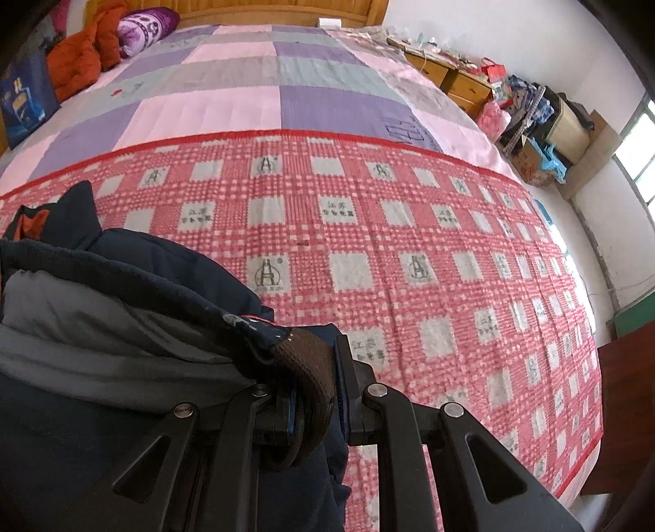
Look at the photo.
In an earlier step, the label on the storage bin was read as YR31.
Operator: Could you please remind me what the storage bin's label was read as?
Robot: The storage bin's label was read as YR31.
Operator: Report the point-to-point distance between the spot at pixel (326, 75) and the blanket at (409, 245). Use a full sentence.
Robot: The segment joining the spot at pixel (326, 75) and the blanket at (409, 245) has a length of 0.559m.
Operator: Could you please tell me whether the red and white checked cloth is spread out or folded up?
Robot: The red and white checked cloth is spread out over the bed.
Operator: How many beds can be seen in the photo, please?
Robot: There is one bed in the photo.
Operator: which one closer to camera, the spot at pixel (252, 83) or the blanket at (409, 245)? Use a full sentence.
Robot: The spot at pixel (252, 83) and the blanket at (409, 245) differ in depth, and the closer of them is the blanket at (409, 245).
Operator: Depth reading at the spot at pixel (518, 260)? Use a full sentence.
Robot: Along the camera's viewing axis, the spot at pixel (518, 260) is 0.330m out.
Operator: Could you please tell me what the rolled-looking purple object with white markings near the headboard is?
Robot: It looks like a purple pillow or cushion with white markings.
